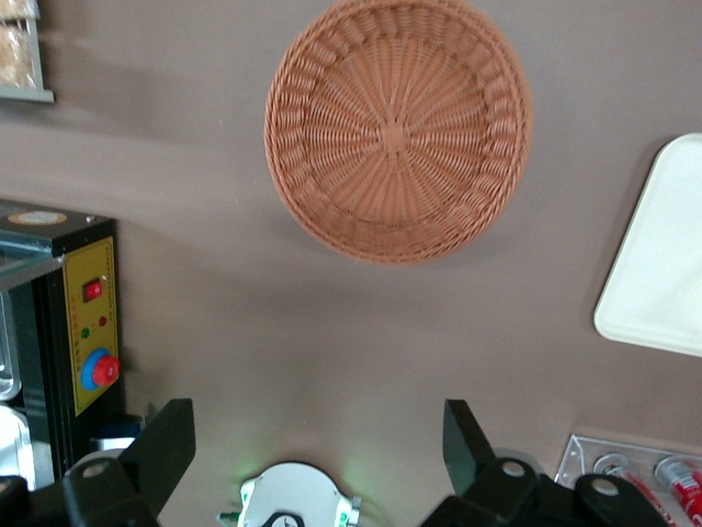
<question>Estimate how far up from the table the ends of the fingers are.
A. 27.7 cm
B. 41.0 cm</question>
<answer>B</answer>
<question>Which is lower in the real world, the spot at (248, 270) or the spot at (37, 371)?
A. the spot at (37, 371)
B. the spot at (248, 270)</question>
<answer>B</answer>
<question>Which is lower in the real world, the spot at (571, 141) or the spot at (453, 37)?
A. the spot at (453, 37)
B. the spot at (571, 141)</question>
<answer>B</answer>
